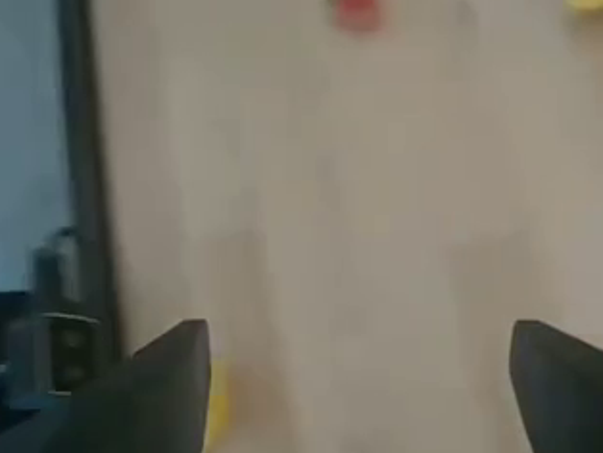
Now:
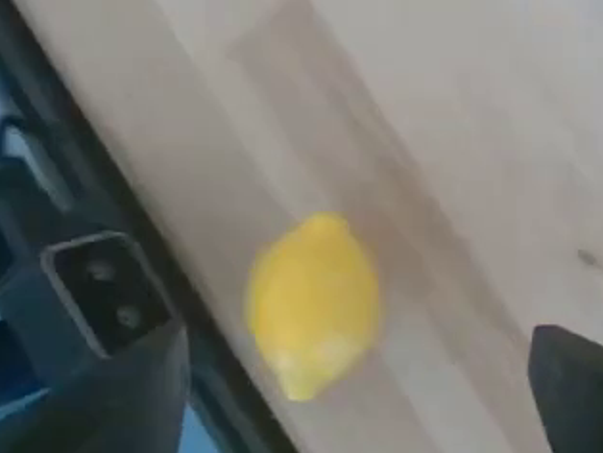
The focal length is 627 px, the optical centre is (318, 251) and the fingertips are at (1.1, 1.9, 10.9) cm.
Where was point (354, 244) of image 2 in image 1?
[221, 383]
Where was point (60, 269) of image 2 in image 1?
[51, 329]
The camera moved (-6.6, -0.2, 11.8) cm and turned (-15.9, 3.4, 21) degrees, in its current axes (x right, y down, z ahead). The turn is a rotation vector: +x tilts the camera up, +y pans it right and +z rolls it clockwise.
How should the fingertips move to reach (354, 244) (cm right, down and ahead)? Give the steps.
In image 1: (221, 383)
Lens distortion: small
Corrected for the turn = (221, 383) rotated by (15.9, -3.4, -21) degrees = (208, 243)
Disparity in x = 208 - 354 = -146 px
Pixels from centre = 208 - 318 = -110 px
Depth = (focal length * move right - pixels from centre * move ahead) / disparity = (627 * (-6.6) - (-110) * 11.8) / (-146) = (-4138.2 - (-1298)) / (-146) = -2840.2 / (-146) = 19.5 cm
Right of the camera = (x - centre x) * depth / focal length = (354 - 318) * 19.5 / 627 = 1.1 cm
Down from the camera = (y - centre y) * depth / focal length = (244 - 251) * 19.5 / 627 = -0.2 cm
Offset = (right, down, depth) - fingertips = (1.1, -0.2, 19.5) - (1.1, 1.9, 10.9) = (0.0, -2.1, 8.6) cm
Is that point where the fingertips would close? no
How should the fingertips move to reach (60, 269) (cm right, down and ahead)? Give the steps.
In image 1: (51, 329)
Lens distortion: small
Corrected for the turn = (51, 329) rotated by (15.9, -3.4, -21) degrees = (26, 256)
Disparity in x = 26 - 60 = -34 px
Pixels from centre = 26 - 318 = -292 px
Depth = (focal length * move right - pixels from centre * move ahead) / disparity = (627 * (-6.6) - (-292) * 11.8) / (-34) = (-4138.2 - (-3445.6)) / (-34) = -692.6 / (-34) = 20.4 cm
Right of the camera = (x - centre x) * depth / focal length = (60 - 318) * 20.4 / 627 = -8.4 cm
Down from the camera = (y - centre y) * depth / focal length = (269 - 251) * 20.4 / 627 = 0.6 cm
Offset = (right, down, depth) - fingertips = (-8.4, 0.6, 20.4) - (1.1, 1.9, 10.9) = (-9.5, -1.3, 9.5) cm
Is that point where the fingertips would close? no
